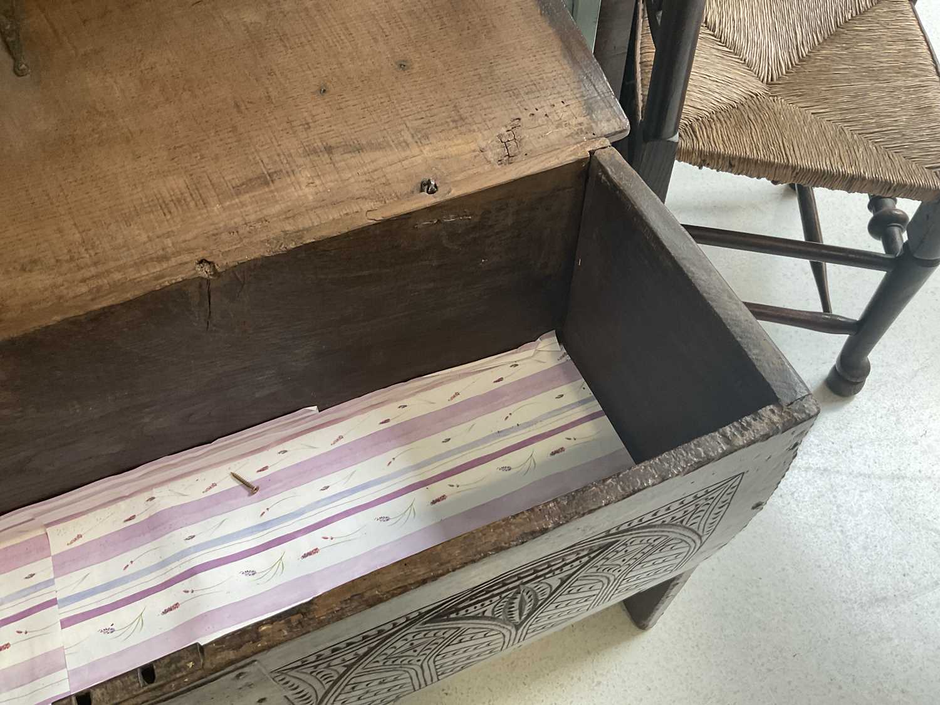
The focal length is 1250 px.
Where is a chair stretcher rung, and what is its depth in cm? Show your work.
Location: (791, 248)
Opposite edges: (684, 225), (894, 263)
Size in the image = √((894 − 684)² + (263 − 225)²) = 213 px
Physical size ≈ 29.0 cm
Depth = focal length × physical size ÷ size in the image = 1250 × 29.0 ÷ 213 = 170.2 cm
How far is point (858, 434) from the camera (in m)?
1.86
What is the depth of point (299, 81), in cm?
136.3
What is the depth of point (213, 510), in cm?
147.6
